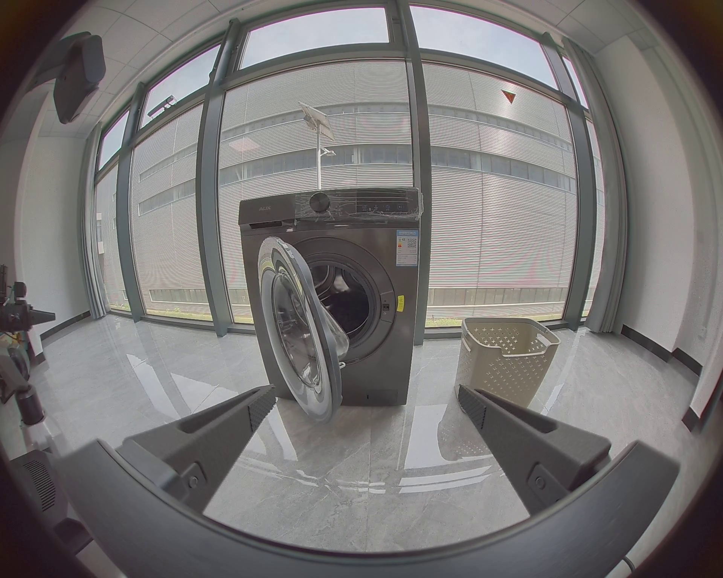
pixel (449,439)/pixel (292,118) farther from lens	pixel (292,118)
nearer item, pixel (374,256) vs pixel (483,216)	pixel (374,256)
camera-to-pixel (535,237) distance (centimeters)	110.0
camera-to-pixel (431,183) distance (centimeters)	96.5
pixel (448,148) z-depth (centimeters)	97.0
